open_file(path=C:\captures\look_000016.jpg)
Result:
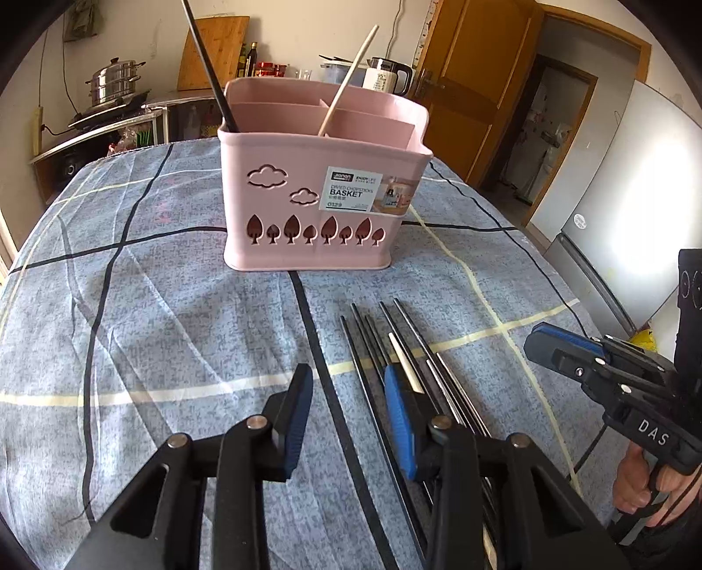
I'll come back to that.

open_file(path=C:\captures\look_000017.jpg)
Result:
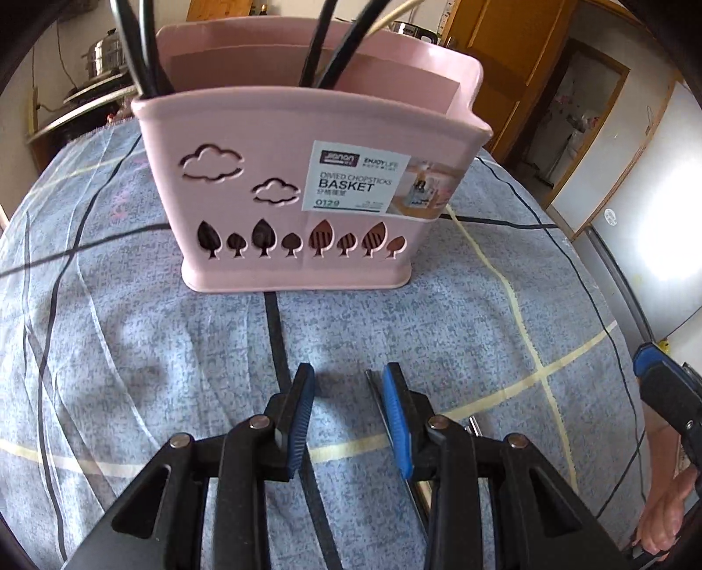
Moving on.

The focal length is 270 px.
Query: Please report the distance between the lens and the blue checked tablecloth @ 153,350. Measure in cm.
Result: 11.1 cm or so.
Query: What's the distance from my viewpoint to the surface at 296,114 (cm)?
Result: 7.1 cm.
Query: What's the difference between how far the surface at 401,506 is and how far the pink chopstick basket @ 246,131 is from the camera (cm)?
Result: Around 2.5 cm deeper.
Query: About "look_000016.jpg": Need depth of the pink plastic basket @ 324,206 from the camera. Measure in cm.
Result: That's 18.0 cm.
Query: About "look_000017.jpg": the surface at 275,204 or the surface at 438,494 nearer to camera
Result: The surface at 438,494, by the look of it.
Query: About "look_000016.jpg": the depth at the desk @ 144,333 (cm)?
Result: The camera is 14.1 cm from the desk @ 144,333.
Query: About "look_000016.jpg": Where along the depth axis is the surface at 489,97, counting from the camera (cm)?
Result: Its depth is about 110.1 cm.
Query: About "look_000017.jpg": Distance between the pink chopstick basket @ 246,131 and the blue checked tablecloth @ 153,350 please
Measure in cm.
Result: Just about 11.2 cm.
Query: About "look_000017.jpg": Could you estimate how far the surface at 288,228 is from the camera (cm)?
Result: 11.9 cm or so.
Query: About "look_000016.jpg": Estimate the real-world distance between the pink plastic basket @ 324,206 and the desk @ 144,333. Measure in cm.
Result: Best guess: 15.2 cm.
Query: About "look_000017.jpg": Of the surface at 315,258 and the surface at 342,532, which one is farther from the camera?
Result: That's the surface at 315,258.
